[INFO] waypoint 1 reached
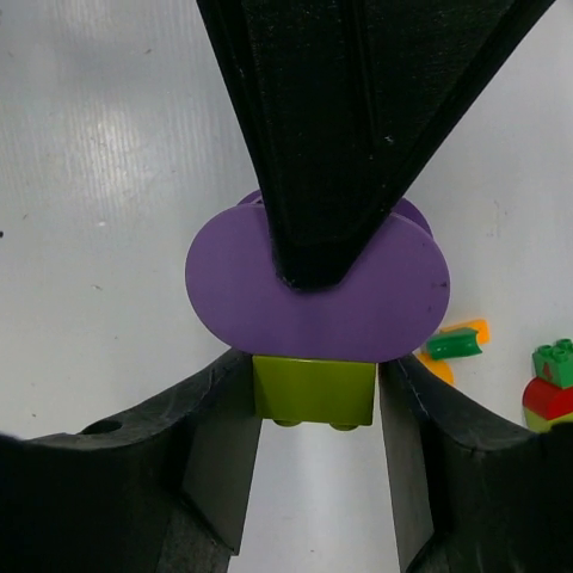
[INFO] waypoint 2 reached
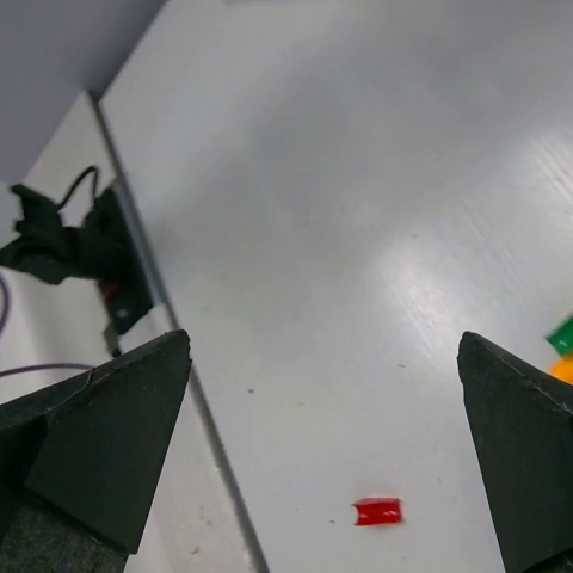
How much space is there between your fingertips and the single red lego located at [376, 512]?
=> 0.259 m
